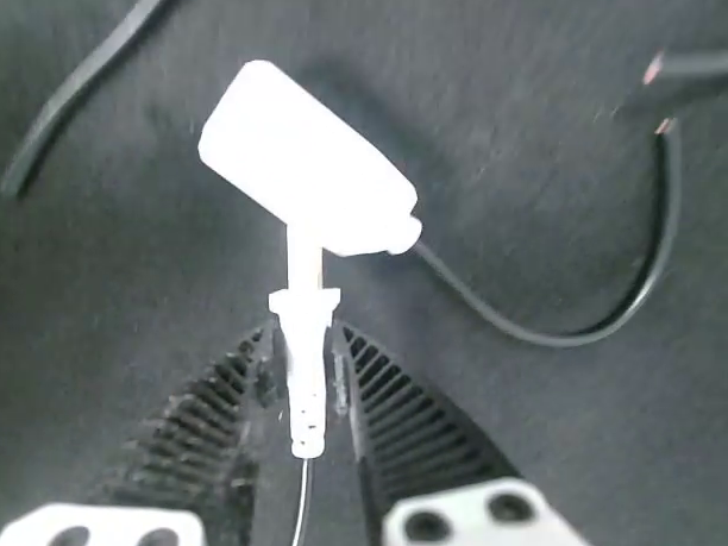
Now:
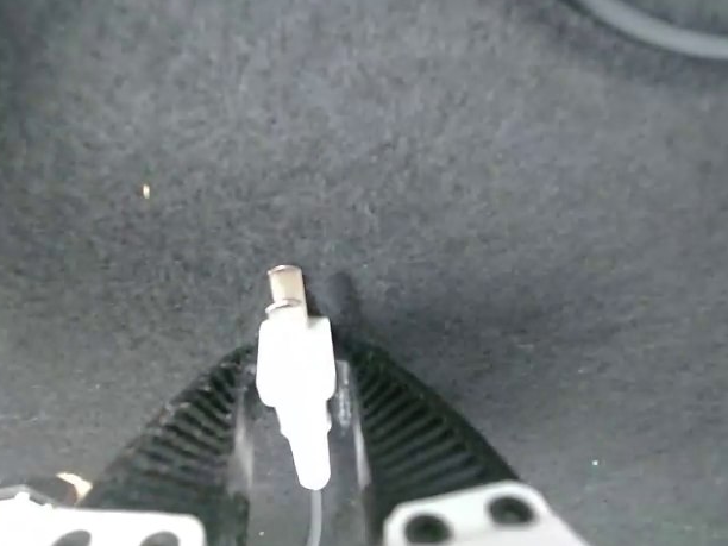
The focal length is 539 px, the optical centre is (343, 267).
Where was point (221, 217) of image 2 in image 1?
hidden
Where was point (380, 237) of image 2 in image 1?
hidden
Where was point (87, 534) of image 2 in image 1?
on the gripper
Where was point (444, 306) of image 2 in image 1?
hidden
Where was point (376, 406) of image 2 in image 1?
on the gripper
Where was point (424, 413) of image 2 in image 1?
on the gripper
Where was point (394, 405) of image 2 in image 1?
on the gripper
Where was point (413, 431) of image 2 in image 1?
on the gripper
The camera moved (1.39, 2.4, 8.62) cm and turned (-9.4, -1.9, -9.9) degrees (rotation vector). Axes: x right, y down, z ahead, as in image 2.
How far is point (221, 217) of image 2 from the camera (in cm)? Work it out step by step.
Same point in image 1: hidden, so can't triangulate
Estimated depth ≈ 12.5 cm
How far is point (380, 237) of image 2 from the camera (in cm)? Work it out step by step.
Same point in image 1: hidden, so can't triangulate
Estimated depth ≈ 12.7 cm
